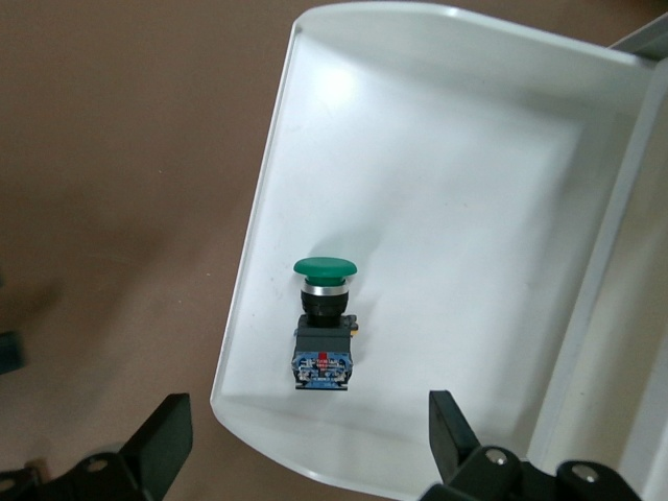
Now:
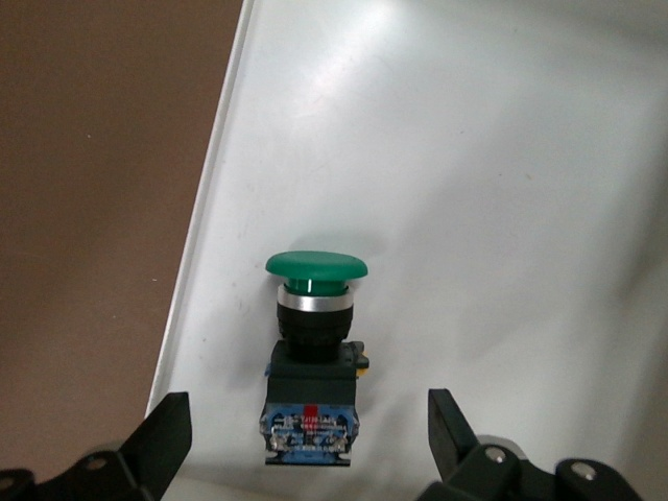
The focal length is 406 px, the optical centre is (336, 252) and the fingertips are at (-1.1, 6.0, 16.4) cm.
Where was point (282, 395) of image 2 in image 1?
[305, 346]
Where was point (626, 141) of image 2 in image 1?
[534, 178]
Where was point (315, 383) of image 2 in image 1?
[325, 339]
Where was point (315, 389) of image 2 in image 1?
[325, 343]
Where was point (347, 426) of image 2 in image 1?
[345, 365]
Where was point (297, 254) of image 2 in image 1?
[313, 259]
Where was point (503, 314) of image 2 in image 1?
[449, 294]
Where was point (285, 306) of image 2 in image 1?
[306, 292]
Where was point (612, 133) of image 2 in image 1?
[523, 173]
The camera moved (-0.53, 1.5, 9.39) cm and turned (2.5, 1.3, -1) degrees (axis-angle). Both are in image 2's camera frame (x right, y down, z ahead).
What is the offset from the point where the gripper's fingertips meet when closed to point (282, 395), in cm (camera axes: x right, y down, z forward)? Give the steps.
Same point in image 1: (305, 346)
Lens distortion: small
Without the rotation = (305, 346) rotated by (-2.5, -1.3, 1) degrees = (294, 364)
Parallax in y = 364 - 395 = -31 px
Pixels from centre = 364 - 252 = 112 px
Depth = (focal length × move down - pixels from centre × move ahead) / parallax = (406 × 1.5 - 112 × 9.39) / (-31) = (609 - 1051.68) / (-31) = -442.68 / (-31) = 14.3 cm
Right of the camera = (x - centre x) × depth / focal length = (282 - 336) × 14.3 / 406 = -1.9 cm
Down from the camera = (y - centre y) × depth / focal length = (395 - 252) × 14.3 / 406 = 5.0 cm
Offset = (right, down, depth) - fingertips = (-1.9, 5.0, 14.3) - (-1.1, 6.0, 16.4) = (-0.8, -1.0, -2.1) cm
Between the fingers? maybe
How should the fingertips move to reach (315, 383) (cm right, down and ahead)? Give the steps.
Same point in image 1: (325, 339)
Lens distortion: small
Without the rotation = (325, 339) rotated by (-2.5, -1.3, 1) degrees = (314, 358)
Parallax in y = 358 - 383 = -25 px
Pixels from centre = 358 - 252 = 106 px
Depth = (focal length × move down - pixels from centre × move ahead) / parallax = (406 × 1.5 - 106 × 9.39) / (-25) = (609 - 995.34) / (-25) = -386.34 / (-25) = 15.5 cm
Right of the camera = (x - centre x) × depth / focal length = (315 - 336) × 15.5 / 406 = -0.8 cm
Down from the camera = (y - centre y) × depth / focal length = (383 - 252) × 15.5 / 406 = 5.0 cm
Offset = (right, down, depth) - fingertips = (-0.8, 5.0, 15.5) - (-1.1, 6.0, 16.4) = (0.3, -1.0, -0.9) cm
Between the fingers? maybe
